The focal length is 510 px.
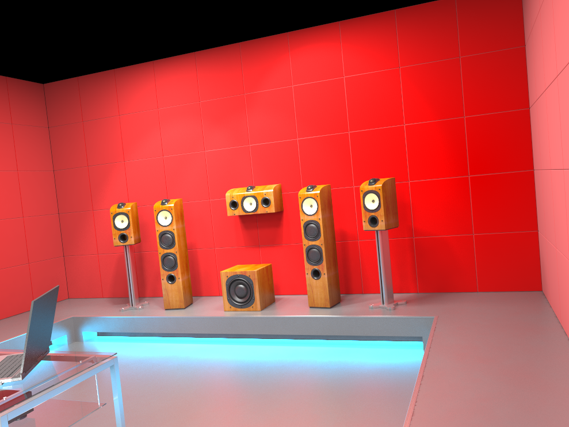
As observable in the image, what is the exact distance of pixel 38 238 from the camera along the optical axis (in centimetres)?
563

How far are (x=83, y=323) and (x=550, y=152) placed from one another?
4.24m

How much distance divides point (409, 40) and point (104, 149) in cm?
340

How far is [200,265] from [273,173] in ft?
4.13

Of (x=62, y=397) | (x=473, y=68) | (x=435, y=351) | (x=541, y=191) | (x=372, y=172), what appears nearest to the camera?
(x=435, y=351)

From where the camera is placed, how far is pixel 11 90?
5444 mm

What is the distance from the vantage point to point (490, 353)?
9.48 feet

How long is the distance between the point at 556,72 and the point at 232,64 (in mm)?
3087

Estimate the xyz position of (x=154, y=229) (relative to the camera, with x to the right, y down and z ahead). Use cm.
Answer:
(-140, 17, 549)

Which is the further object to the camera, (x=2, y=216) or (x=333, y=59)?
(x=2, y=216)

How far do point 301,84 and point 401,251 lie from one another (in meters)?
1.80

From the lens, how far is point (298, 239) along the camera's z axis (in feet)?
16.1

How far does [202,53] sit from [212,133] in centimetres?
80

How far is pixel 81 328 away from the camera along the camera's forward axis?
4932 millimetres

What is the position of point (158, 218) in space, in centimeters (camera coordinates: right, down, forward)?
(-119, 5, 480)

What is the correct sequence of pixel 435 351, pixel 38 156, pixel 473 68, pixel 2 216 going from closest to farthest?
pixel 435 351, pixel 473 68, pixel 2 216, pixel 38 156

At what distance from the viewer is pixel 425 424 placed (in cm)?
213

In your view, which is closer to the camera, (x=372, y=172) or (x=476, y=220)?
(x=476, y=220)

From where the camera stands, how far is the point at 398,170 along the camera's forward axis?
4.54 m

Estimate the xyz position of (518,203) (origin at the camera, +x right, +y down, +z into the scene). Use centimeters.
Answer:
(193, -8, 422)

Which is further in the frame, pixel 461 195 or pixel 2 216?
pixel 2 216

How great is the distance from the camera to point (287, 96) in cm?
485

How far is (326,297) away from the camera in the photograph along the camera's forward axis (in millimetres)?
4294
